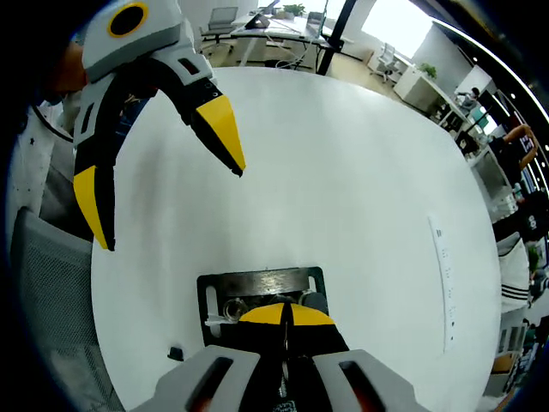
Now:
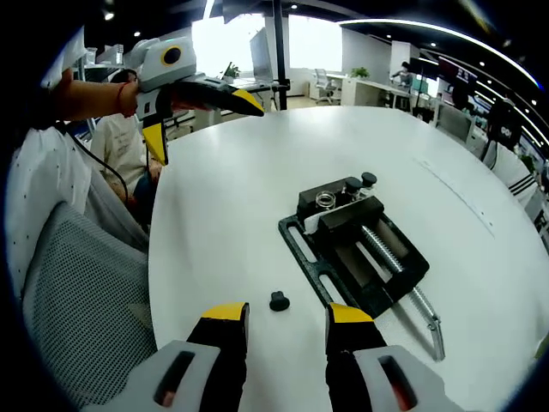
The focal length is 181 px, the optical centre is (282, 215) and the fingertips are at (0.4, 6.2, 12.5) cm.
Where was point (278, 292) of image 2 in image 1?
[177, 349]
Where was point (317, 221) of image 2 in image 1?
[219, 327]
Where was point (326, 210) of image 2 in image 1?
[228, 321]
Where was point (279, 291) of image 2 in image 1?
[178, 348]
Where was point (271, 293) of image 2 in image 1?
[171, 347]
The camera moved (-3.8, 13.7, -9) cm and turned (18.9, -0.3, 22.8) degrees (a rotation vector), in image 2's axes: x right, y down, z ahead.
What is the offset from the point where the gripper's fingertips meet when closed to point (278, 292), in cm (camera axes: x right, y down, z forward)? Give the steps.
Match in image 1: (177, 349)
Lens distortion: too large to triangulate
Estimated depth ≈ 16.2 cm
Right of the camera ≈ -0.4 cm
Down from the camera ≈ 7.4 cm
Offset = (right, down, depth) - fingertips = (-0.4, 7.4, 16.2) - (0.4, 6.2, 12.5) = (-0.8, 1.2, 3.7) cm
If I closed now, would that point be between the fingertips? no
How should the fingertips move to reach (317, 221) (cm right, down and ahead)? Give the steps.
Match in image 1: (219, 327)
Lens distortion: too large to triangulate
Estimated depth ≈ 17.9 cm
Right of the camera ≈ 3.6 cm
Down from the camera ≈ 0.5 cm
Offset = (right, down, depth) - fingertips = (3.6, 0.5, 17.9) - (0.4, 6.2, 12.5) = (3.2, -5.7, 5.4) cm
If I closed now, would that point be between the fingertips? no
